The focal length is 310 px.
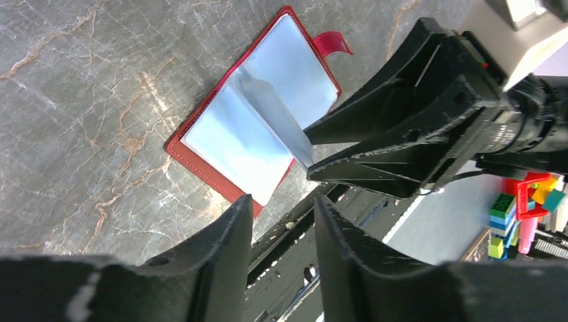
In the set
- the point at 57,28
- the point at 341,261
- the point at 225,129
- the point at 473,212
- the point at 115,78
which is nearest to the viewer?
the point at 341,261

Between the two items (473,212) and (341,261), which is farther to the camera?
(473,212)

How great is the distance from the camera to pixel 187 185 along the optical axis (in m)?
0.235

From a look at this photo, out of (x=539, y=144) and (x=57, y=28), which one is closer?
(x=57, y=28)

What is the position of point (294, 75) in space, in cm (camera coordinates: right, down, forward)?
(0.9, -7.5, 27.1)

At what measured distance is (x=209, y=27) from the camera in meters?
0.225

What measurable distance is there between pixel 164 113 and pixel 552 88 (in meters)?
0.260

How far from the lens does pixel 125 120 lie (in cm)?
20.1

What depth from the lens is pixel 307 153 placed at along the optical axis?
0.237 meters

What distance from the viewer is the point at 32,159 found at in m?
0.175

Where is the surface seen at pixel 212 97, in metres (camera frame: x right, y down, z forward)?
(-0.054, -0.049, 0.234)

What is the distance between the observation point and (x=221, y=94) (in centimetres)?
23.6

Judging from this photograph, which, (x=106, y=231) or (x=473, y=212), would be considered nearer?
(x=106, y=231)

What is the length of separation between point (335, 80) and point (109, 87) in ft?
0.661

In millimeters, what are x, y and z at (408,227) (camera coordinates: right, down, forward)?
(193, 103, 467)

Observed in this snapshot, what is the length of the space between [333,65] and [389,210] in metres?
0.218

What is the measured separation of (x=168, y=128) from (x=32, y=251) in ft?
0.360

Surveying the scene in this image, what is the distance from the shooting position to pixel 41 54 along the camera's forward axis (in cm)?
16.9

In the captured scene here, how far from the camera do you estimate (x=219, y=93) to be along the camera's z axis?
0.772 ft

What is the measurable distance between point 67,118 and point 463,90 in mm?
226

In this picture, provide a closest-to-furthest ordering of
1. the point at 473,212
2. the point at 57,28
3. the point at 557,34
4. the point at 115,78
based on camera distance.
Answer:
the point at 557,34 → the point at 57,28 → the point at 115,78 → the point at 473,212

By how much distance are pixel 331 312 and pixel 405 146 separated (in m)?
0.122

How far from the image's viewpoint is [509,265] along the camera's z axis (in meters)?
0.033
